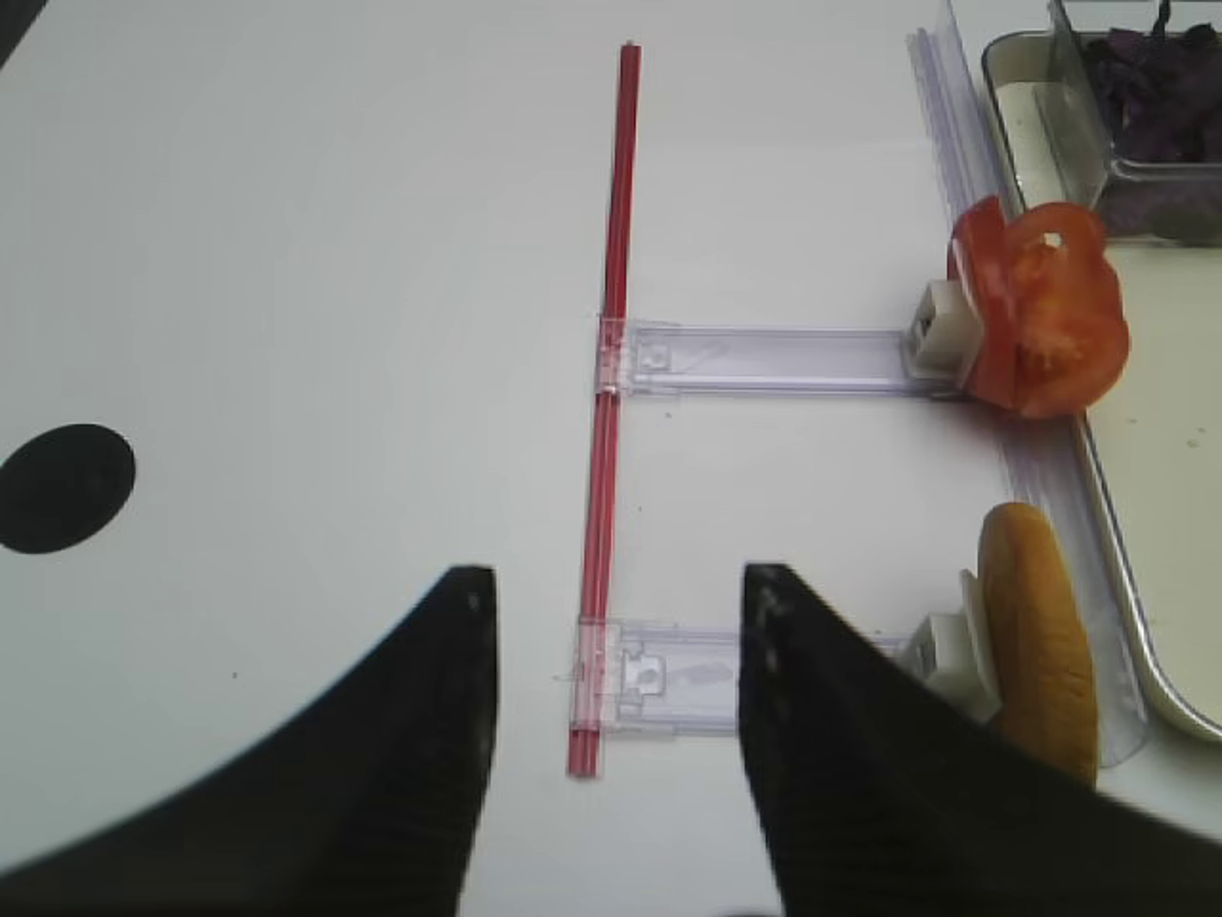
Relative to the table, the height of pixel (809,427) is 0.000m.
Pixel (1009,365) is 0.038m above the table.
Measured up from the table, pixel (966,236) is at 0.051m.
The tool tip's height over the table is 0.212m.
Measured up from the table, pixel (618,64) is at 0.000m.
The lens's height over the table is 0.329m.
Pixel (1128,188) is 0.031m above the table.
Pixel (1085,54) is 0.040m above the table.
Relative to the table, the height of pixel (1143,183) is 0.034m.
